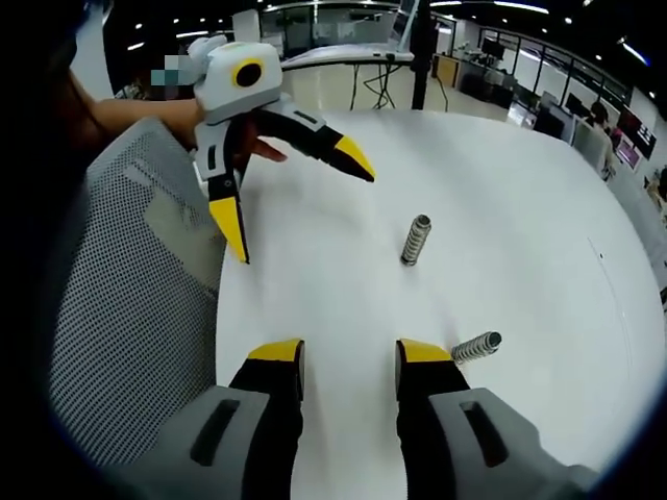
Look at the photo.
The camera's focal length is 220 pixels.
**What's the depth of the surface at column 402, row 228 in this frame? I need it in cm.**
Estimated at 23.1 centimeters.

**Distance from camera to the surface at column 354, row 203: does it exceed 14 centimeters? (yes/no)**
Yes.

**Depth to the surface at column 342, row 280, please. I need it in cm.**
The camera is 19.8 centimeters from the surface at column 342, row 280.

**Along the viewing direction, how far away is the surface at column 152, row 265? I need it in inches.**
The depth is 6.1 inches.

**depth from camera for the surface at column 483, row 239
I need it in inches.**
8.6 inches or so.

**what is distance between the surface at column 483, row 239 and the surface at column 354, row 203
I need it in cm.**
My estimate is 15.8 centimeters.

